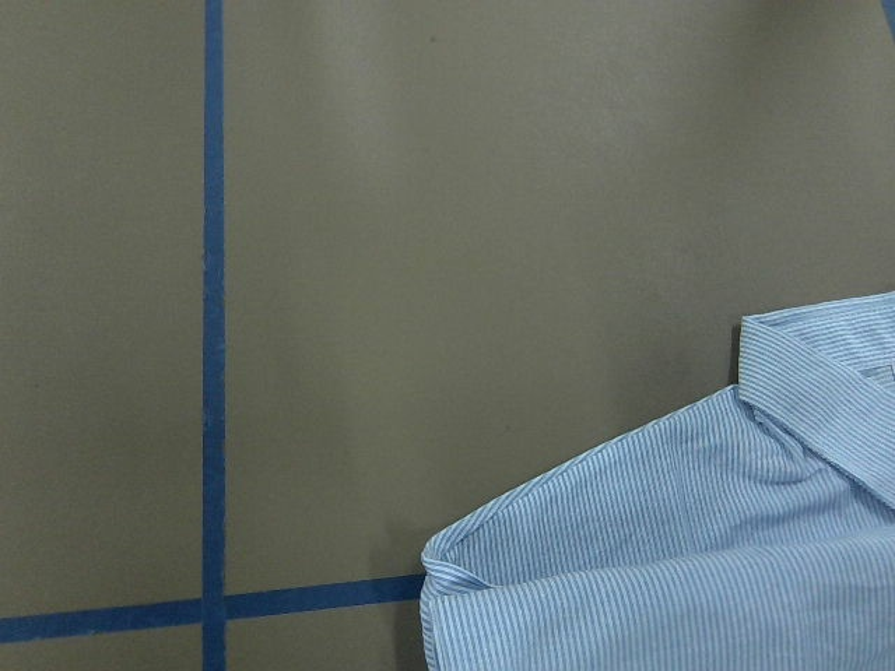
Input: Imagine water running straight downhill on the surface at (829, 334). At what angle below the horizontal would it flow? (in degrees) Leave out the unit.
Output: 3
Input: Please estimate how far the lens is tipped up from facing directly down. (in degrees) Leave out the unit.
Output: 17
